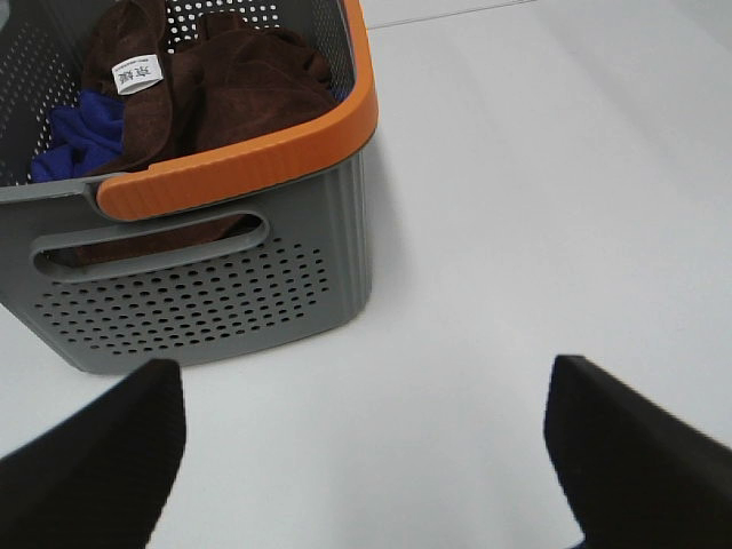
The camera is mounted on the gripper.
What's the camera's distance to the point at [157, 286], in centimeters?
32 centimeters
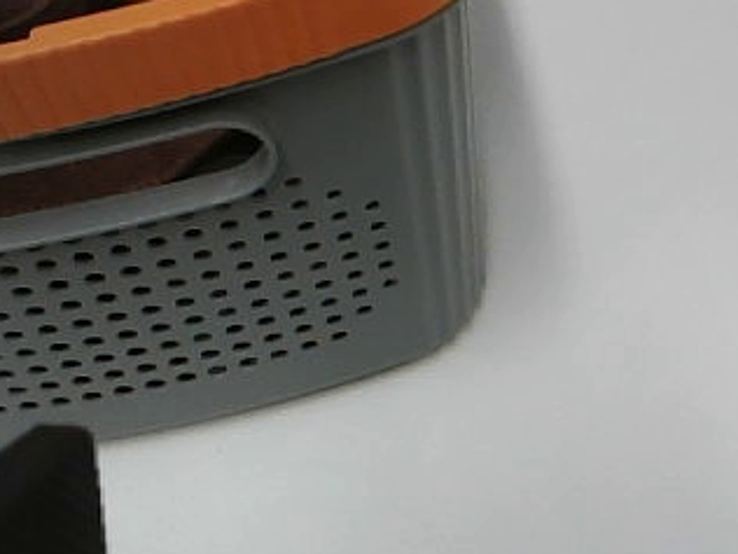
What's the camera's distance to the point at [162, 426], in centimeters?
42 centimeters
